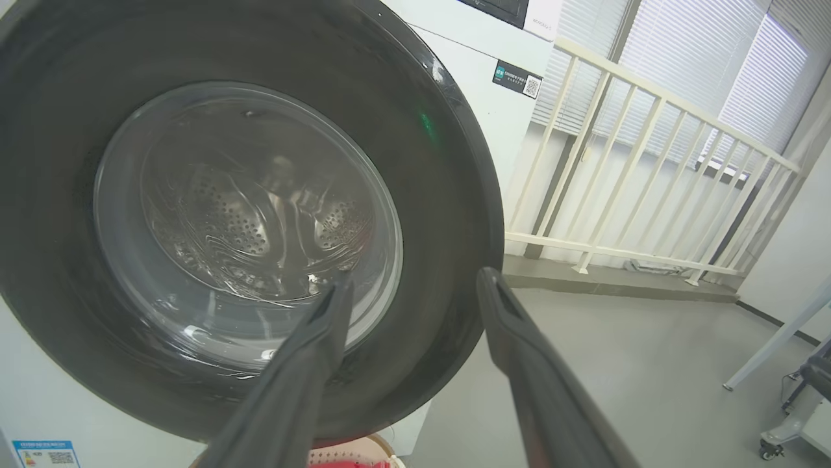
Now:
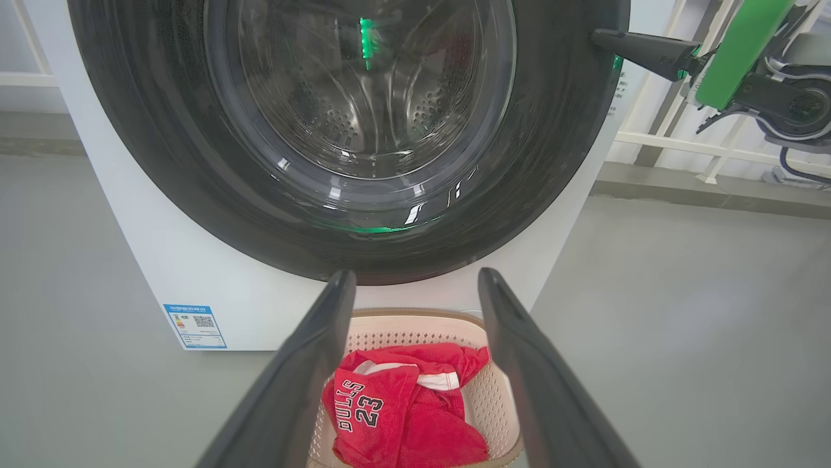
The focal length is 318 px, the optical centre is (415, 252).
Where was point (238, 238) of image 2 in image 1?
[112, 376]
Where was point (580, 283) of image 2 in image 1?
[479, 376]
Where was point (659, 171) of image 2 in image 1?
[543, 262]
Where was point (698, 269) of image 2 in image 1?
[577, 354]
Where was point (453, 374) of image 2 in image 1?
out of view
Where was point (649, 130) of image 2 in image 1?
[531, 231]
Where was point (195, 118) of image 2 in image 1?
[80, 261]
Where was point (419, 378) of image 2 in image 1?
out of view
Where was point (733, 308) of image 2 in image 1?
[606, 389]
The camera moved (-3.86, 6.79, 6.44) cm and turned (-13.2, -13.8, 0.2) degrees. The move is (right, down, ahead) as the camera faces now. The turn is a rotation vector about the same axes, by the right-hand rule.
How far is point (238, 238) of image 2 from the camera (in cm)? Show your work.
In image 1: (112, 376)
Lens distortion: too large to triangulate
Estimated depth ≈ 38.7 cm
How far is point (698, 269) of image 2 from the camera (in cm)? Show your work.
In image 1: (577, 354)
Lens distortion: too large to triangulate
Estimated depth ≈ 104.8 cm
